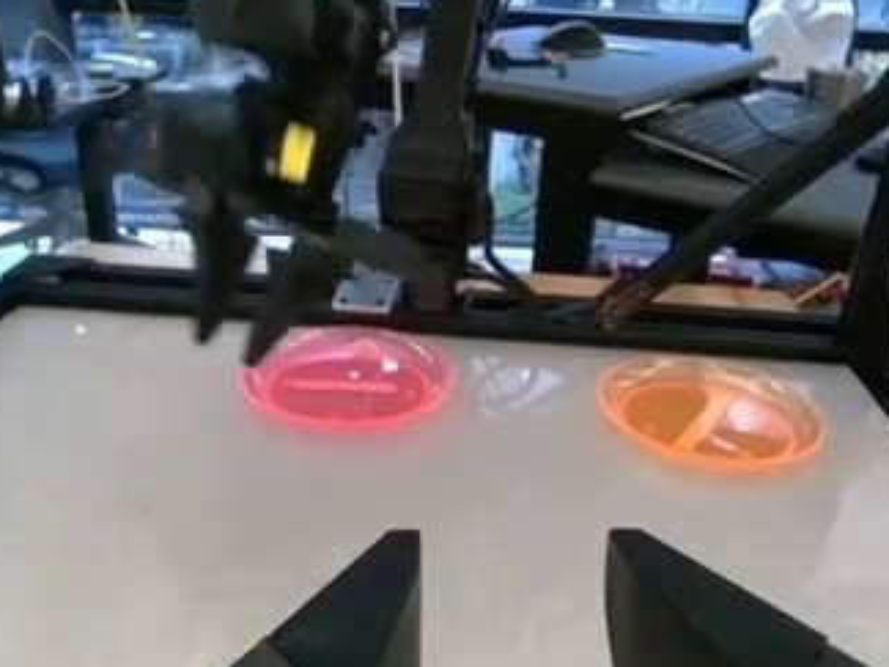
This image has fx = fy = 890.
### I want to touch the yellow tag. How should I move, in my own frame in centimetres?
left by 7.5, up by 3.2, forward by 36.2

